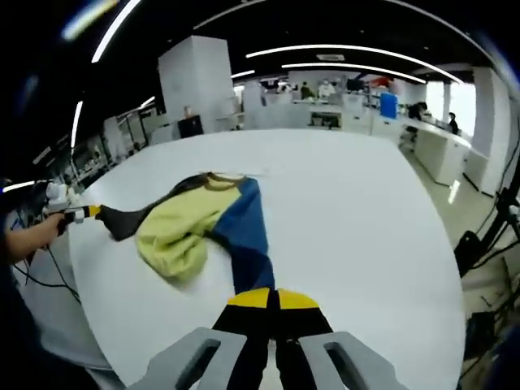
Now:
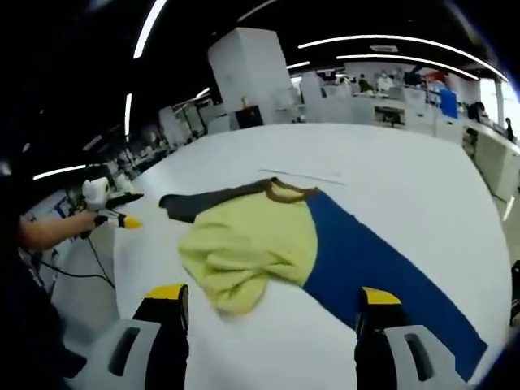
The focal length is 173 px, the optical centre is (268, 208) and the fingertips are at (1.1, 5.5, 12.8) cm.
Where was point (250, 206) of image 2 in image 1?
[192, 198]
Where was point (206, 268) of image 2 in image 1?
[158, 246]
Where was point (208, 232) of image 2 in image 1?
[158, 221]
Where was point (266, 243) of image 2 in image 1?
[205, 219]
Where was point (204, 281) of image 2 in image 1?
[157, 257]
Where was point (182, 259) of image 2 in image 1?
[138, 246]
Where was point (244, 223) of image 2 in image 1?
[187, 209]
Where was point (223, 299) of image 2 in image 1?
[176, 265]
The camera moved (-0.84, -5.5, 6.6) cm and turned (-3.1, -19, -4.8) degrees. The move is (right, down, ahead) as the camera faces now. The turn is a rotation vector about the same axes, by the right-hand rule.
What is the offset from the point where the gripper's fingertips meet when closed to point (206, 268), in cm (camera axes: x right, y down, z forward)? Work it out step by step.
Match in image 1: (158, 246)
Lens distortion: significant, but it mostly cancels in the depth
With the camera's turn undone = (158, 246) rotated by (3.1, 19, 4.8) degrees = (225, 226)
Disparity in y = 226 - 268 = -42 px
Pixels from centre = 226 - 208 = 18 px
Depth = (focal length * move down - pixels from centre * move ahead) / disparity = (173 * (-5.5) - 18 * 6.6) / (-42) = (-951.5 - 118.8) / (-42) = -1070.3 / (-42) = 25.5 cm
Right of the camera ≈ -9.9 cm
Down from the camera ≈ 9.7 cm
From the fingertips = (right, down, depth) - fingertips = (-9.9, 9.7, 25.5) - (1.1, 5.5, 12.8) = (-11.0, 4.2, 12.7) cm
If I closed now, would that point be between the fingertips? no
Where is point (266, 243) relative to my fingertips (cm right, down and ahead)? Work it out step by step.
Match in image 1: (205, 219)
Lens distortion: small
With the camera's turn undone = (205, 219) rotated by (3.1, 19, 4.8) degrees = (265, 207)
Disparity in y = 207 - 243 = -36 px
Pixels from centre = 207 - 208 = -1 px
Depth = (focal length * move down - pixels from centre * move ahead) / disparity = (173 * (-5.5) - (-1) * 6.6) / (-36) = (-951.5 - (-6.6)) / (-36) = -944.9 / (-36) = 26.2 cm
Right of the camera = (x - centre x) * depth / focal length = (266 - 268) * 26.2 / 173 = -0.3 cm
Down from the camera = (y - centre y) * depth / focal length = (243 - 208) * 26.2 / 173 = 5.3 cm
From the fingertips = (right, down, depth) - fingertips = (-0.3, 5.3, 26.2) - (1.1, 5.5, 12.8) = (-1.4, -0.2, 13.4) cm
If I closed now, would that point be between the fingertips? no
